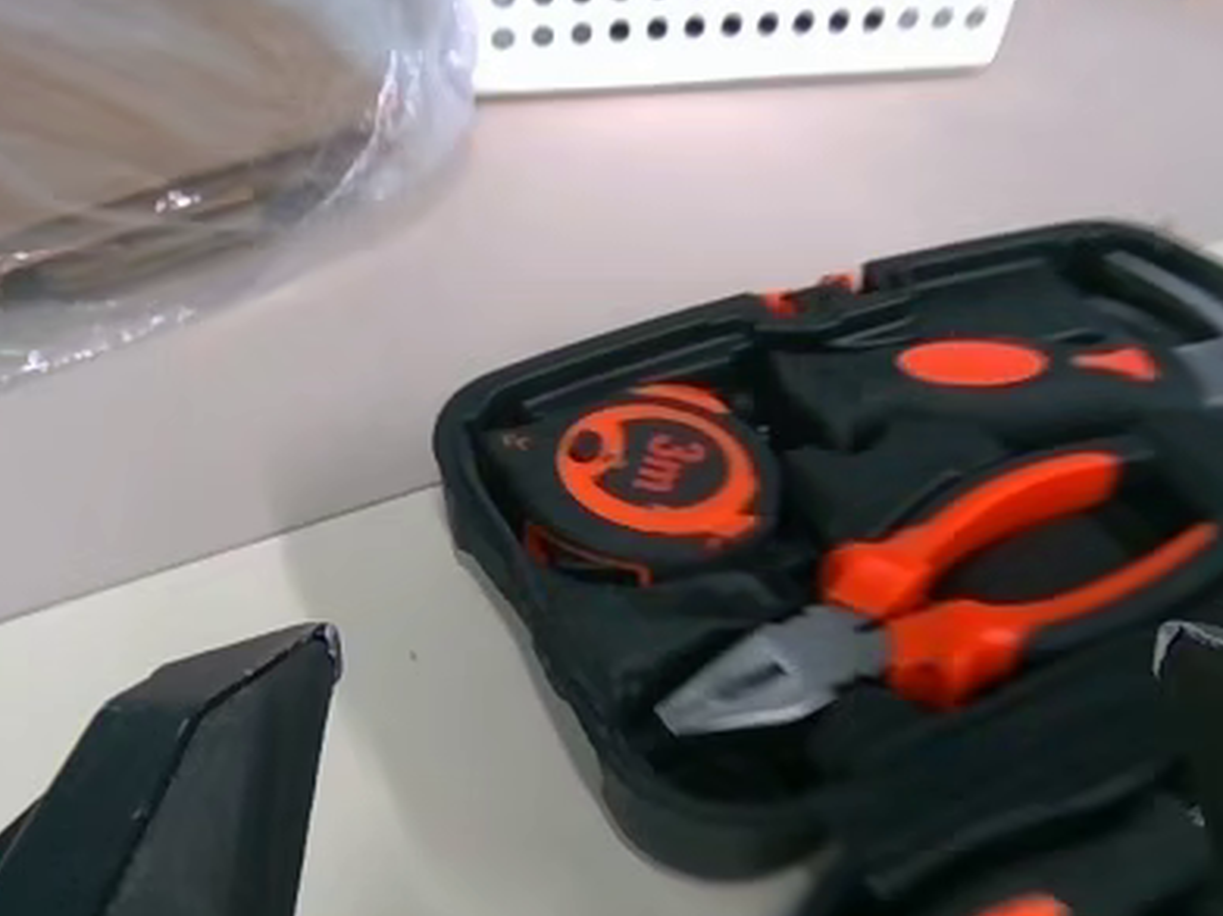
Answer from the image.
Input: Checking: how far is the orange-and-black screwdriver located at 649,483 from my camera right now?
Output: Depth: 28 cm.
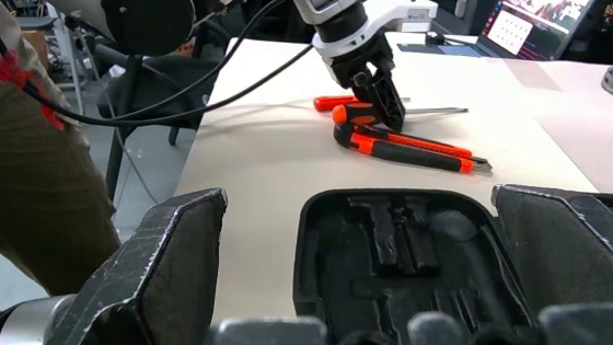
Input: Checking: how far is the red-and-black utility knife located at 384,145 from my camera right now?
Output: Depth: 40 cm.
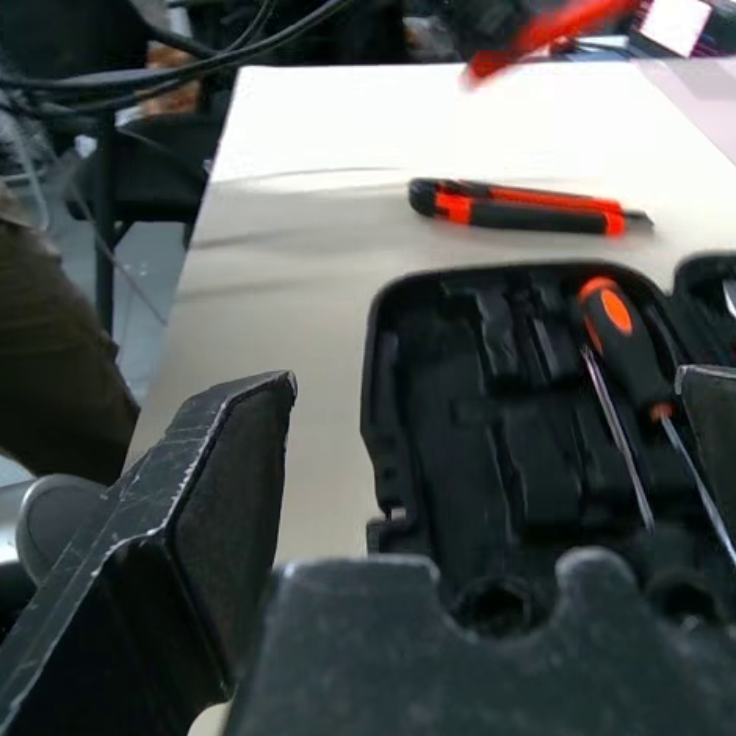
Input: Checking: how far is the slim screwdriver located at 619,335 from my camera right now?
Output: Depth: 28 cm.
